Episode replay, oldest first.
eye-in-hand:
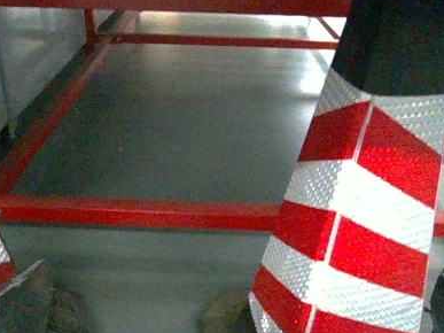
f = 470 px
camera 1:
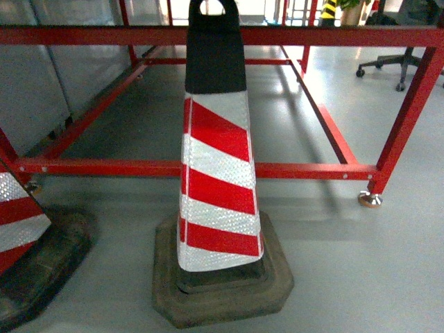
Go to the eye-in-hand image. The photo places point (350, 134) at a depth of 50 cm.
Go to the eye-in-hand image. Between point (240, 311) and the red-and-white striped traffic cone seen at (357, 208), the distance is 41 cm.
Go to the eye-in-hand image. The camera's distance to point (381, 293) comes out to 58 cm.
